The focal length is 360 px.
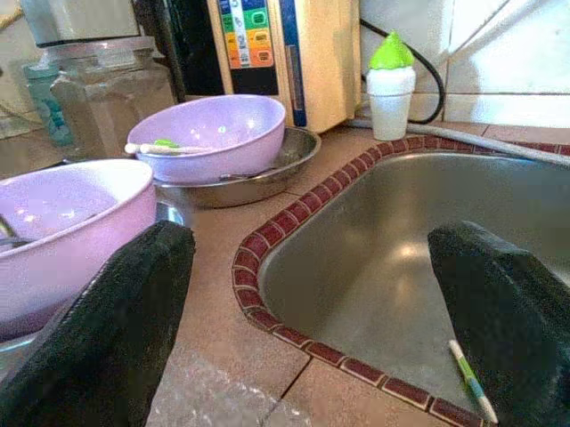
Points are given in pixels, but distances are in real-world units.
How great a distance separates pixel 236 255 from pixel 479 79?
38.1cm

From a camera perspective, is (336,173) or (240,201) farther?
(336,173)

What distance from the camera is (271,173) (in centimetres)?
29.4

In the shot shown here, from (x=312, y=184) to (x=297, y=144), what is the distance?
0.061m

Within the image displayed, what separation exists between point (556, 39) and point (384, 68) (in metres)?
0.183

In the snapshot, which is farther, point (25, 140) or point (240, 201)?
point (25, 140)

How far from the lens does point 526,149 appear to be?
14.28 inches

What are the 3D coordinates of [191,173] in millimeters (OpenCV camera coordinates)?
(-73, -28, 281)

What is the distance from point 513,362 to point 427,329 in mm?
332

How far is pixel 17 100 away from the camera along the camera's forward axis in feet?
2.366

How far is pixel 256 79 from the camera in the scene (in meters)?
0.422

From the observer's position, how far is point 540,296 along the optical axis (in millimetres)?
64

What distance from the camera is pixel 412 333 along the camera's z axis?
36.7 centimetres

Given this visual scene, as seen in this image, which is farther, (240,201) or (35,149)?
(35,149)

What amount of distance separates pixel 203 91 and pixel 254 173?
0.236m

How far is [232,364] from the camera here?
16.9 cm

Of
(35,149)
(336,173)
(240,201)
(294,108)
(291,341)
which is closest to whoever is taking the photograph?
(291,341)

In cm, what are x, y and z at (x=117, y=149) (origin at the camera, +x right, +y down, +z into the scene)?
(-19.6, -6.8, 41.6)

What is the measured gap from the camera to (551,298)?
0.063m

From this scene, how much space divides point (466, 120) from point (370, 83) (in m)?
0.151

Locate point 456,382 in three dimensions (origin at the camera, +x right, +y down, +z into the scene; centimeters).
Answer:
(15.1, 15.3, 31.3)

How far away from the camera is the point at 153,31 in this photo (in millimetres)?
457

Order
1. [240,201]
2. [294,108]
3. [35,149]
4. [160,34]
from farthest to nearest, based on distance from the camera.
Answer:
[35,149] → [160,34] → [294,108] → [240,201]
